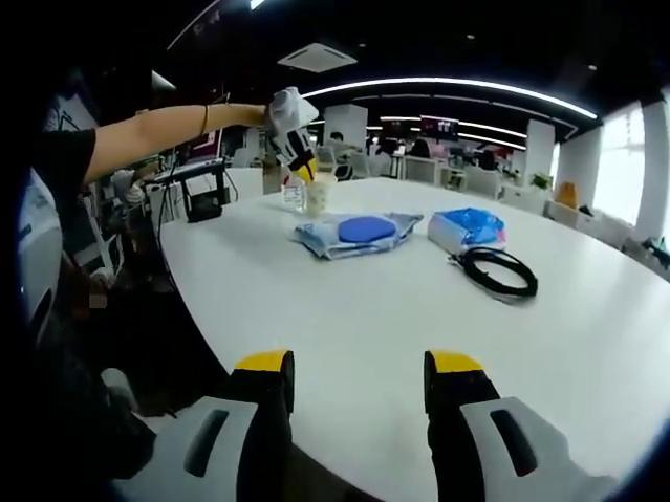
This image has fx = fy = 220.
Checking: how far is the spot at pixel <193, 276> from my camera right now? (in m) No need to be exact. The camera is 0.27 m from the spot at pixel <193, 276>.
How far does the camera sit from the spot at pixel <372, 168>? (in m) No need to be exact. 3.06 m or so.
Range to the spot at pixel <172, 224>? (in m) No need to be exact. 0.49 m, roughly.
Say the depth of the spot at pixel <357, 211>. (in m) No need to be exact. 0.55 m, roughly.
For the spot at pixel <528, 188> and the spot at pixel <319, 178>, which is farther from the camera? The more distant is the spot at pixel <528, 188>.
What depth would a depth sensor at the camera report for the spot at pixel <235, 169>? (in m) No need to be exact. 2.09 m from the camera.
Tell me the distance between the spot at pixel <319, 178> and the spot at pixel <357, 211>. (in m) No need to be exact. 0.14 m or so.
